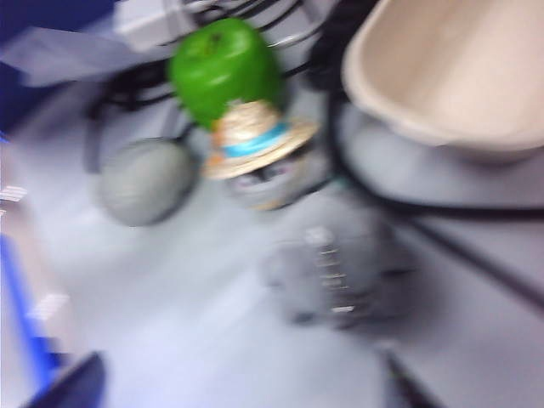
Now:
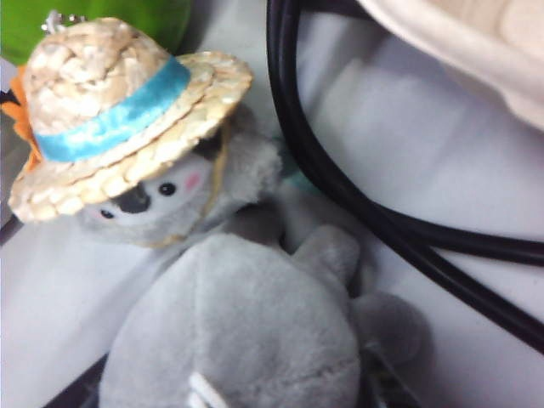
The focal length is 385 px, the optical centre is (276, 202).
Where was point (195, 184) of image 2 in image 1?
[292, 171]
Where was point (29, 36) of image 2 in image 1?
[211, 107]
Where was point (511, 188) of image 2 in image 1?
[450, 185]
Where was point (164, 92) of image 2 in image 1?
[280, 130]
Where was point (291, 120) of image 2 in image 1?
[334, 149]
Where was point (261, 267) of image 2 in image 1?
[321, 197]
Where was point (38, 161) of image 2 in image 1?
[219, 159]
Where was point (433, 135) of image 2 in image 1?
[410, 160]
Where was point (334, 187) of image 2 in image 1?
[356, 182]
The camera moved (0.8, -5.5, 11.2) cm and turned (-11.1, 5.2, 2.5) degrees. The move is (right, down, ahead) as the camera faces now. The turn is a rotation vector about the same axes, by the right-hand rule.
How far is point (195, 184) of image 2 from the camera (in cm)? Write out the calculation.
Same point in image 1: (292, 171)
Lens distortion: small
With the camera's turn undone = (292, 171) rotated by (11.1, -5.2, -2.5) degrees = (254, 94)
Parallax in y = 94 - 184 = -90 px
Pixels from centre = 94 - 202 = -108 px
Depth = (focal length * move down - pixels from centre * move ahead) / parallax = (385 * (-5.5) - (-108) * 11.2) / (-90) = (-2117.5 - (-1209.6)) / (-90) = -907.9 / (-90) = 10.1 cm
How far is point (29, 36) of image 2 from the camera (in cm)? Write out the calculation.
Same point in image 1: (211, 107)
Lens distortion: small
With the camera's turn undone = (211, 107) rotated by (11.1, -5.2, -2.5) degrees = (162, 24)
Parallax in x = 162 - 29 = 133 px
Pixels from centre = 162 - 276 = -114 px
Depth = (focal length * move right - pixels from centre * move ahead) / parallax = (385 * 0.8 - (-114) * 11.2) / 133 = (308 - (-1276.8)) / 133 = 1584.8 / 133 = 11.9 cm
